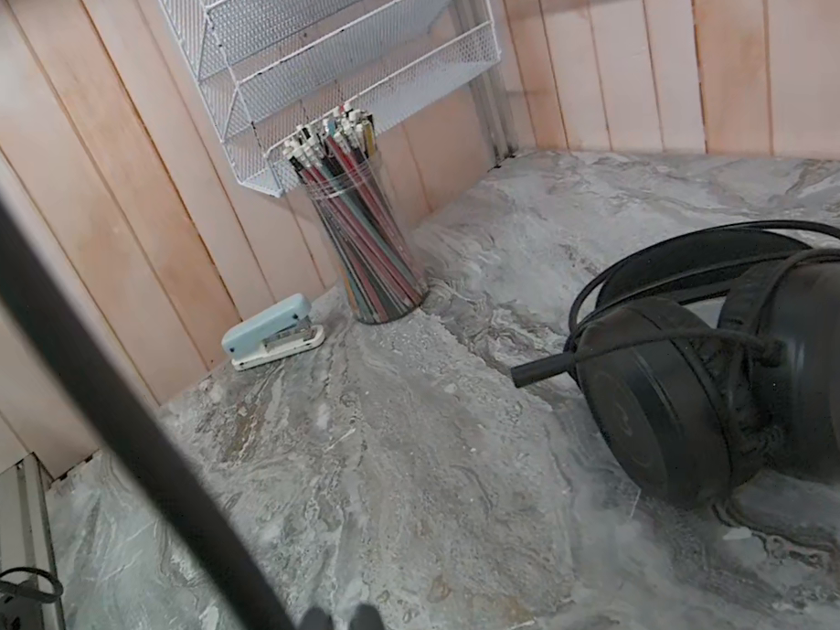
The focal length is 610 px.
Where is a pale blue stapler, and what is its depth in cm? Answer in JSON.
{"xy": [279, 332], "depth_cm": 62.7}
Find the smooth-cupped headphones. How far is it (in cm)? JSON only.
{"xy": [760, 389], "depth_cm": 28.1}
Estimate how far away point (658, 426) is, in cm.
28.9
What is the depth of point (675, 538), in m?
0.32
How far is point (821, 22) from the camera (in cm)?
53.2
